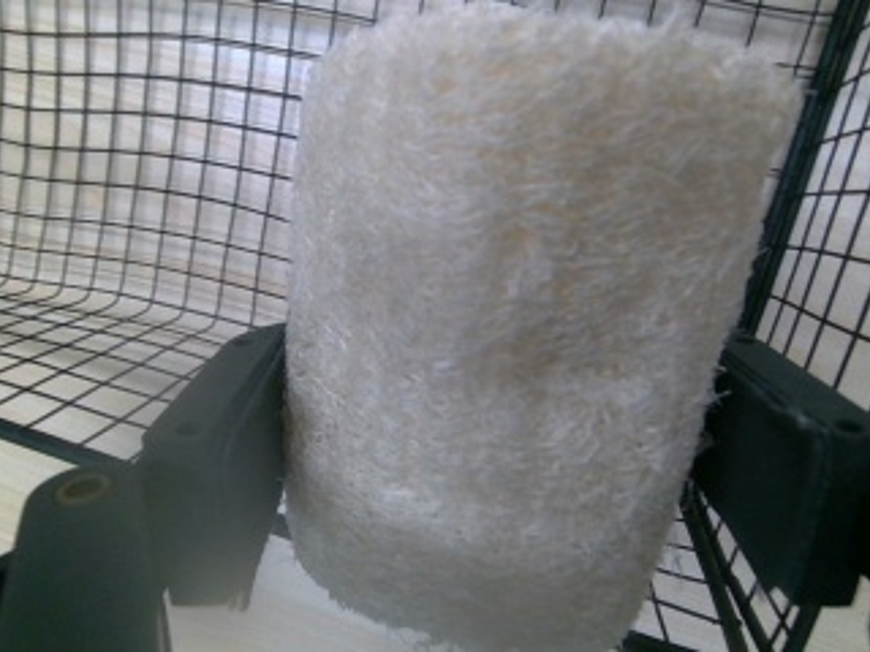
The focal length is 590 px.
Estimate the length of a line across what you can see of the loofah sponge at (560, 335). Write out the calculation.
Real size ≈ 5.2 cm
Endpoints: (293, 260), (709, 377)
Size in the image = √((709 − 293)² + (377 − 260)²) = 432 px
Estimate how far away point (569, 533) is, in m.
0.071
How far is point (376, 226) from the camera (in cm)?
6.3
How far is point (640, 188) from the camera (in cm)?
5.8
